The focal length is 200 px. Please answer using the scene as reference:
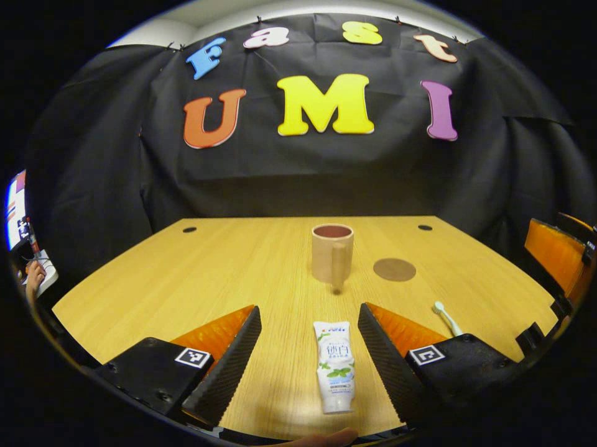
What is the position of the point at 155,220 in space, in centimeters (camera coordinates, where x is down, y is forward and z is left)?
(-1.9, 74.4, 65.7)

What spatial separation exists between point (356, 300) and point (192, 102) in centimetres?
100.5

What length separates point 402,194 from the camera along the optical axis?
2.192 ft

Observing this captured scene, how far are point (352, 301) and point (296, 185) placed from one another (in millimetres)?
509

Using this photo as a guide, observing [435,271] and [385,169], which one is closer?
[435,271]

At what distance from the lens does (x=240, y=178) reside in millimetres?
706

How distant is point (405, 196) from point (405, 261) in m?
0.367

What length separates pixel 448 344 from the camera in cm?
5.9

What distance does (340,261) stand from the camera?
309 mm

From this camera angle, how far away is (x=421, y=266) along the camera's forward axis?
15.40 inches

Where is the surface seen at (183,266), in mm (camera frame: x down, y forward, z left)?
(114, 414, 281)

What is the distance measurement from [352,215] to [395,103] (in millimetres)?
522

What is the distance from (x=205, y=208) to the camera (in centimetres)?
75.6

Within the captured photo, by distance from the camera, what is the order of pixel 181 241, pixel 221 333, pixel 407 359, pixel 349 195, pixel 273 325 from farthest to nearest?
1. pixel 349 195
2. pixel 181 241
3. pixel 273 325
4. pixel 221 333
5. pixel 407 359

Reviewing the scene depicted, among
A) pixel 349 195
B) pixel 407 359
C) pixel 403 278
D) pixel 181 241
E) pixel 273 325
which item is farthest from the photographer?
pixel 349 195

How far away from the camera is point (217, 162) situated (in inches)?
27.42

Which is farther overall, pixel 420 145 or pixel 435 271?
pixel 420 145

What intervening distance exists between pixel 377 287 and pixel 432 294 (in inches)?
4.41

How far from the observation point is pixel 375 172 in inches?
25.42

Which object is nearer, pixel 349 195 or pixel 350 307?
pixel 350 307

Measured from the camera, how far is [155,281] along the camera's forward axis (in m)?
0.336

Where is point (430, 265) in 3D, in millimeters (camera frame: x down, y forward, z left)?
(112, 388, -313)

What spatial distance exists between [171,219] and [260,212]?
1.433ft
